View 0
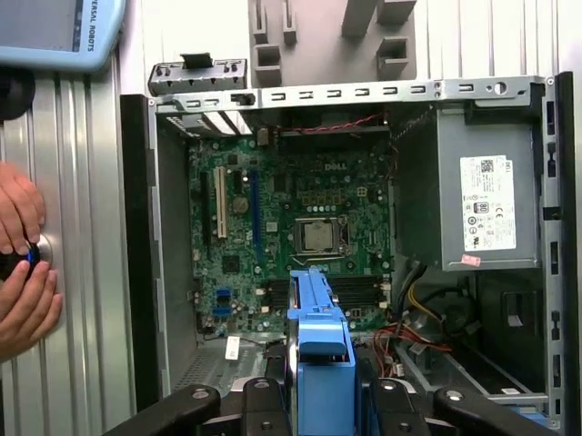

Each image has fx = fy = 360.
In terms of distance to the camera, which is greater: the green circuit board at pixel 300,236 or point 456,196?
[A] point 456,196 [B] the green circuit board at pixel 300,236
[B] the green circuit board at pixel 300,236
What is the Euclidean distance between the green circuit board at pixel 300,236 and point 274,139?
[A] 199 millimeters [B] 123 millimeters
[B] 123 millimeters
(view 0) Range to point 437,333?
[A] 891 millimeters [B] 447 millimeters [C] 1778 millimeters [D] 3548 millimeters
[B] 447 millimeters
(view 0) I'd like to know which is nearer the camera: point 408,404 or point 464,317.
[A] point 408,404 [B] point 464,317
[A] point 408,404
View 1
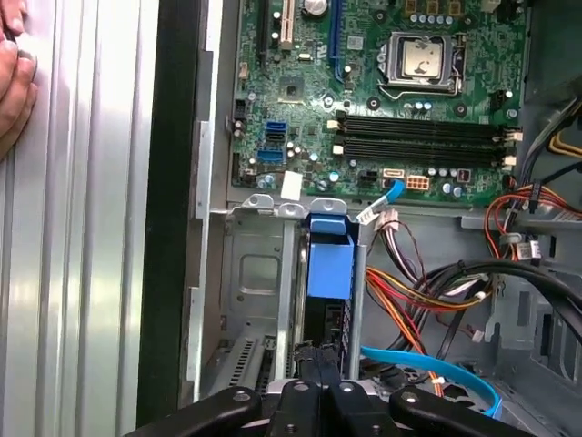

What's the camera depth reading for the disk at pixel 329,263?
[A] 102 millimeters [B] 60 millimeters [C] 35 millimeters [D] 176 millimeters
[D] 176 millimeters
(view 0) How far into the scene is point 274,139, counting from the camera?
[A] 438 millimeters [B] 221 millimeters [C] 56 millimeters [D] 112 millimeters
[A] 438 millimeters
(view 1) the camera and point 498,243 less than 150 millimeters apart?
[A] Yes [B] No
[B] No
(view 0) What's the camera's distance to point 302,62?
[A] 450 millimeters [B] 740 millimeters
[A] 450 millimeters
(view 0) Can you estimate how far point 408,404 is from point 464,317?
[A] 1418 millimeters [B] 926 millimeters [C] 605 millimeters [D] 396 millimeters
[D] 396 millimeters
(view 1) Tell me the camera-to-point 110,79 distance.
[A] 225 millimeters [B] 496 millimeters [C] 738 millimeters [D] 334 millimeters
[D] 334 millimeters
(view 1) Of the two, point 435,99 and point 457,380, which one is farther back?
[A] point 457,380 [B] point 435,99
[B] point 435,99
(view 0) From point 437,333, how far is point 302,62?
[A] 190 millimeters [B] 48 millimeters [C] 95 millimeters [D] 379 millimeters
[D] 379 millimeters
